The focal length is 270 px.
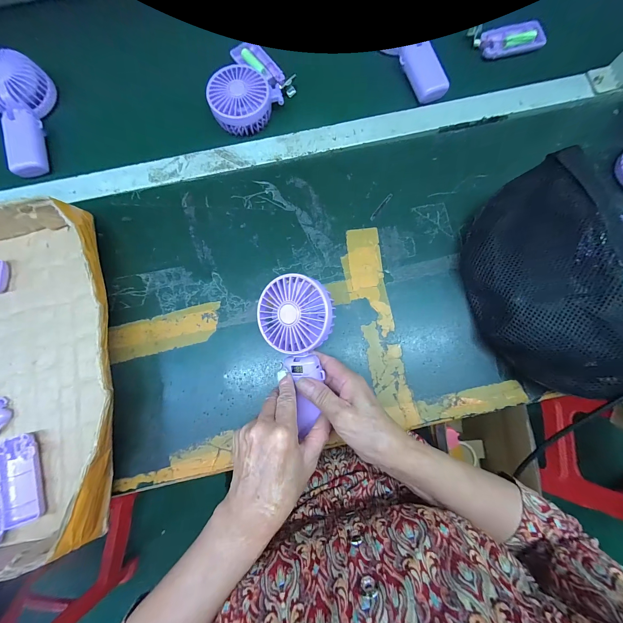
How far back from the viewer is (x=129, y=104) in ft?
2.015

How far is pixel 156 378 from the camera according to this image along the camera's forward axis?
0.351 meters

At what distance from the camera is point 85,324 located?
35.1cm

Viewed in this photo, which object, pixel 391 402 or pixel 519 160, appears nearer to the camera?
pixel 391 402

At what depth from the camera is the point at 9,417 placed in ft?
1.107

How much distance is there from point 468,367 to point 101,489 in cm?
44.2

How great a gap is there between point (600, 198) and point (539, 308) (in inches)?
5.26

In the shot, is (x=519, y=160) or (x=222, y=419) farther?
(x=519, y=160)

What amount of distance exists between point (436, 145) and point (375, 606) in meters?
0.524

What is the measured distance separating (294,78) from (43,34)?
54.6 cm

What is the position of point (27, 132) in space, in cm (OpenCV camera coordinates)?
(-42.2, -26.6, 40.3)

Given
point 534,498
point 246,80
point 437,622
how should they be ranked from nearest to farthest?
1. point 437,622
2. point 534,498
3. point 246,80

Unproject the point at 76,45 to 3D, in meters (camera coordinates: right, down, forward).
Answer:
(-0.474, -0.536, 0.549)

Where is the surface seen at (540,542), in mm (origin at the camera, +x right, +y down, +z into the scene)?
(213, 215, 253)

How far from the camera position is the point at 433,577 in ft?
0.653

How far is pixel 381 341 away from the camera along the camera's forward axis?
1.156 ft

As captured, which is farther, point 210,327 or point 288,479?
point 210,327

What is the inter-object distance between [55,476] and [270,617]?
1.003 ft

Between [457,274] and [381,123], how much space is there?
25.3 cm

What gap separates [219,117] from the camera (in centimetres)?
38.4

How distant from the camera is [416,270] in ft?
1.215

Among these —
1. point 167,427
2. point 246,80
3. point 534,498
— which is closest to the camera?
point 534,498

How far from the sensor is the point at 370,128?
1.336ft
